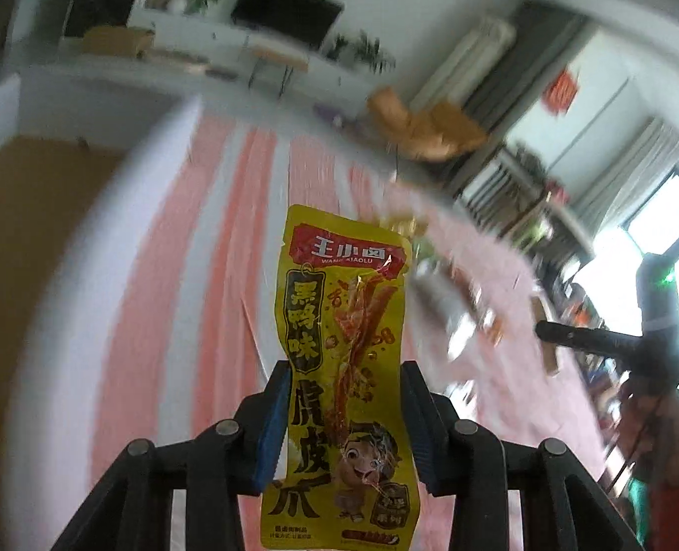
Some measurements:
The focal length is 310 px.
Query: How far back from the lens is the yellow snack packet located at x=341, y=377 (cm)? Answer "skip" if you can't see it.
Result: 11.0 cm
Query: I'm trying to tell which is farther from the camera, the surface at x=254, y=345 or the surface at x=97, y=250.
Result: the surface at x=254, y=345
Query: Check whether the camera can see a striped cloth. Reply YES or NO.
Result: YES
